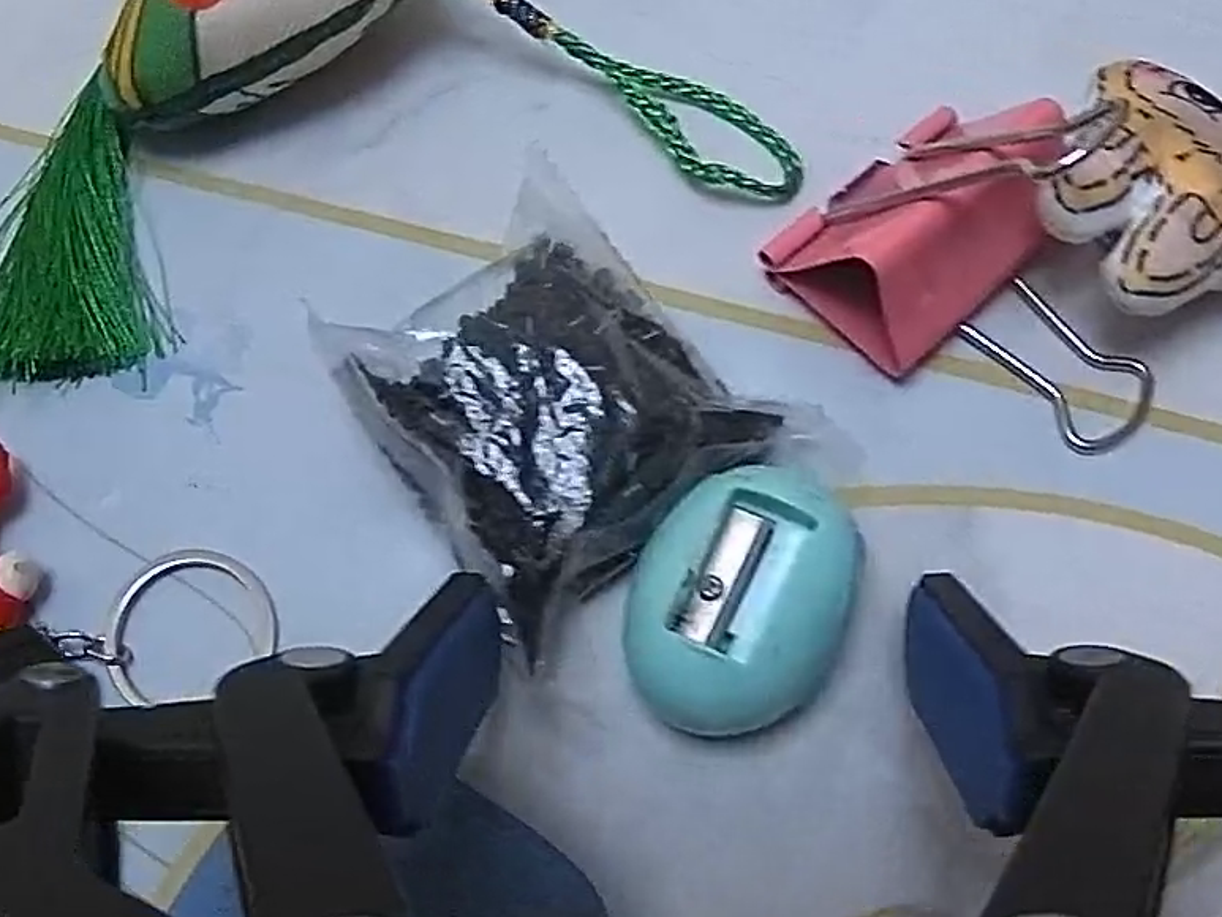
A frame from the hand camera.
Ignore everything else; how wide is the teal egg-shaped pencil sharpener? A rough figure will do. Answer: 3 centimeters
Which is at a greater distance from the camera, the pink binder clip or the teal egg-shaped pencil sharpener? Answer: The pink binder clip
